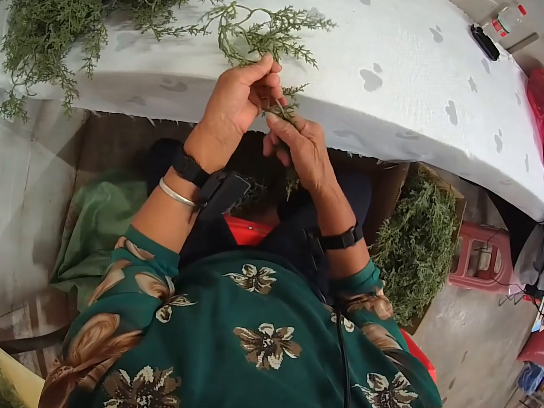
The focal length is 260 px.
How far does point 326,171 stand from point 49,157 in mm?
1104

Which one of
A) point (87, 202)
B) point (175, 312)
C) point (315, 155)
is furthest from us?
point (87, 202)

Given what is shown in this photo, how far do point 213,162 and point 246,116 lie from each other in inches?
2.76

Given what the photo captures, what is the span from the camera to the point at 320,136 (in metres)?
0.30

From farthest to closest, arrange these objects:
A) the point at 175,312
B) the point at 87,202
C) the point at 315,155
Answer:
the point at 87,202, the point at 315,155, the point at 175,312

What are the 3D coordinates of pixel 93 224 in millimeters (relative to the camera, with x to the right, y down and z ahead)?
(-652, 80, 770)

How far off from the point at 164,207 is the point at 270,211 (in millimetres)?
501

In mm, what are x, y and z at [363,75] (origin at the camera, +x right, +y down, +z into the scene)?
(171, -226, 394)

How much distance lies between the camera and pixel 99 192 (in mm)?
719

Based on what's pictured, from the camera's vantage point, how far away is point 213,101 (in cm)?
27.6

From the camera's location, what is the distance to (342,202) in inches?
12.80

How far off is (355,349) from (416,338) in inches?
62.61

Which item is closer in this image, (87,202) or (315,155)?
(315,155)

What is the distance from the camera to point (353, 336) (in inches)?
10.40

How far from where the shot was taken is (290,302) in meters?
0.30

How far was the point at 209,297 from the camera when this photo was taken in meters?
0.26

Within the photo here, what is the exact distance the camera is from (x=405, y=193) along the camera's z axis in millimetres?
667

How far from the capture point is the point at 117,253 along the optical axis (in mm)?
282

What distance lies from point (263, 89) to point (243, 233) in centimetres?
38.6

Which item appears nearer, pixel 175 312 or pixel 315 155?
pixel 175 312

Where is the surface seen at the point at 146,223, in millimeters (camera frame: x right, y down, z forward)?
(-160, 26, 298)

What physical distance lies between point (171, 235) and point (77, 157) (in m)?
1.14
